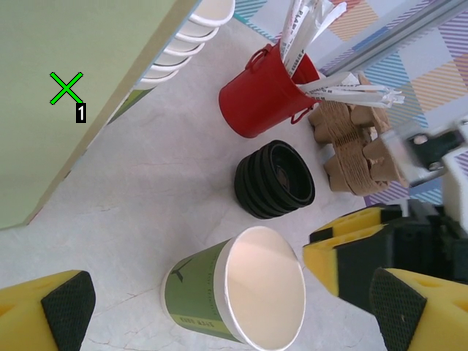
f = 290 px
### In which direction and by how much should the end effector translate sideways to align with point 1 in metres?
Roughly 0.043m left.

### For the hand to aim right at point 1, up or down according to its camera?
Up, in the image.

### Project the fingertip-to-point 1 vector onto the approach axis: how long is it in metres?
0.008m in the pointing direction.

